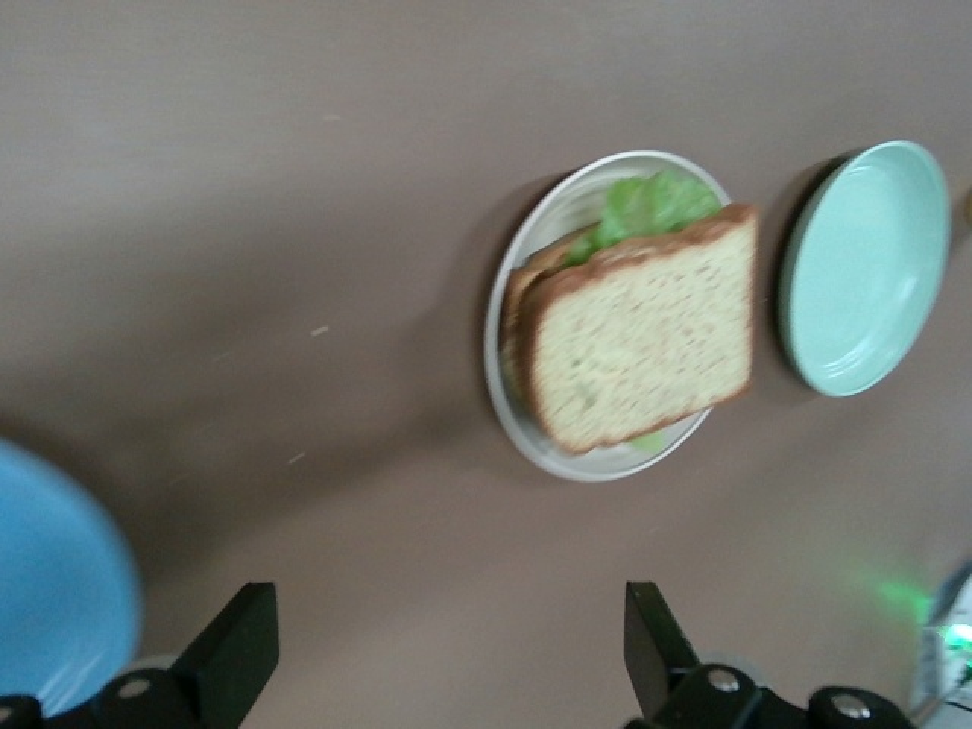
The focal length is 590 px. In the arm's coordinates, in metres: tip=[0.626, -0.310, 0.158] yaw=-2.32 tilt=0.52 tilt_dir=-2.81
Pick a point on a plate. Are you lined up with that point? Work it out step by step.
Plate: at (501, 381)
Going straight down, the gripper lands at: (324, 401)
Gap right in the image ≈ 0.098 m
Gap up in the image ≈ -0.003 m
Image right, in the arm's axes = (cos(yaw), sin(yaw)) = (cos(-2.32), sin(-2.32)) = (-0.681, -0.732)
Image up, in the arm's axes = (-sin(yaw), cos(yaw)) = (0.732, -0.681)
Move = gap right * image right + gap up * image up = 0.098 * (-0.681, -0.732) + (-0.003) * (0.732, -0.681) = (-0.069, -0.070) m
New position = tip + move = (0.626, -0.310) + (-0.069, -0.070) = (0.557, -0.380) m
Length of the move = sqrt((-0.069)^2 + (-0.070)^2) = 0.098 m
Lined up (within 0.02 m)? 0.098 >= 0.02, so no
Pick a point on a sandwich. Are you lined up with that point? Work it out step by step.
Sandwich: at (646, 350)
Going straight down, the gripper lands at: (324, 401)
Gap right in the image ≈ 0.177 m
Gap up in the image ≈ 0.012 m
Image right, in the arm's axes = (cos(yaw), sin(yaw)) = (cos(-2.32), sin(-2.32)) = (-0.681, -0.732)
Image up, in the arm's axes = (-sin(yaw), cos(yaw)) = (0.732, -0.681)
Move = gap right * image right + gap up * image up = 0.177 * (-0.681, -0.732) + 0.012 * (0.732, -0.681) = (-0.112, -0.138) m
New position = tip + move = (0.626, -0.310) + (-0.112, -0.138) = (0.514, -0.448) m
Length of the move = sqrt((-0.112)^2 + (-0.138)^2) = 0.178 m
Lined up (within 0.02 m)? 0.178 >= 0.02, so no
